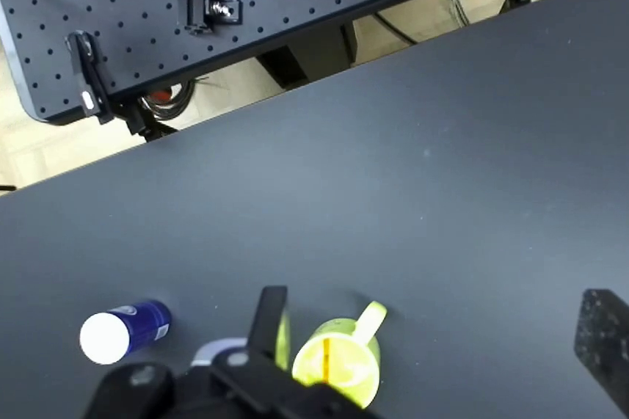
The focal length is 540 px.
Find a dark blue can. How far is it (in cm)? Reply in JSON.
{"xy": [128, 326], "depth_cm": 55.4}
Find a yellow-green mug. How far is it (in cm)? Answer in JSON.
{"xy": [337, 361], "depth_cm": 55.5}
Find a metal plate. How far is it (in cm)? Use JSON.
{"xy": [154, 54], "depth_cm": 60.5}
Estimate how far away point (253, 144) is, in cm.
63.0
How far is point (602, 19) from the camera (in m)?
0.583
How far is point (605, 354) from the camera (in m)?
0.144
